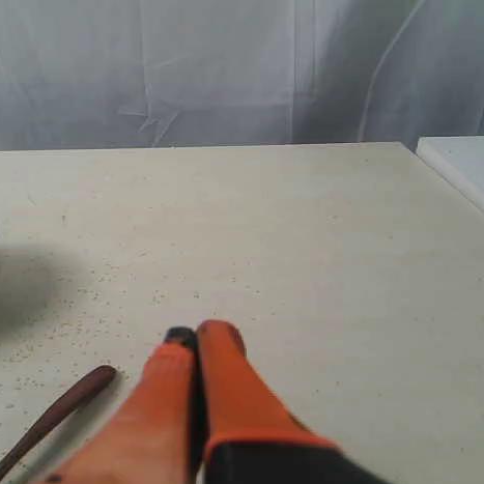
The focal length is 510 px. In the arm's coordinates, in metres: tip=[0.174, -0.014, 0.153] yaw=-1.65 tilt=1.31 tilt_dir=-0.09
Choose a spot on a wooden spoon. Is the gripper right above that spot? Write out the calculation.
Wooden spoon: pixel (46, 425)
Going straight down, the gripper lands: below the image
Error right in the image ≈ -0.075 m
Error up in the image ≈ 0.099 m
Image right, in the arm's axes = (cos(yaw), sin(yaw)) = (cos(-1.65), sin(-1.65)) = (-0.079, -0.997)
Image up, in the arm's axes = (-sin(yaw), cos(yaw)) = (0.997, -0.079)
Move = error right * image right + error up * image up = -0.075 * (-0.079, -0.997) + 0.099 * (0.997, -0.079) = (0.105, 0.067) m
Goal = tip + move = (0.174, -0.014) + (0.105, 0.067) = (0.279, 0.053) m
Distance to move = sqrt(0.105^2 + 0.067^2) = 0.125 m
Lined up (within 0.02 m)? 0.125 >= 0.02, so no
